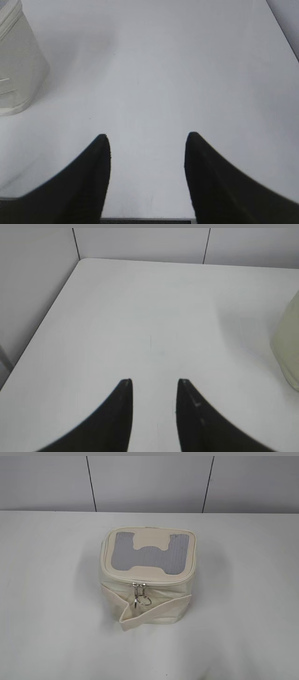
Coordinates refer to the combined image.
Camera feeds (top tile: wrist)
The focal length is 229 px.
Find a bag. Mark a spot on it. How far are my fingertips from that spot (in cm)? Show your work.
Where the fingertips would meet: at (148, 151), depth ≈ 12.1 cm
Bag: at (19, 60), depth ≈ 34.1 cm
Forward = object depth − fingertip depth = 34.1 − 12.1 = 22.0 cm
Right of the fingertips ≈ -19.3 cm
Down from the fingertips ≈ -8.8 cm
Distance = √(forward² + right² + down²) = √(22.0² + (-19.3)² + (-8.8)²) = 30.6 cm
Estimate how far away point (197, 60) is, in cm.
44.0
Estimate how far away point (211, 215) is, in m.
0.080
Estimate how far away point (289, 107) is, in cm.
37.0
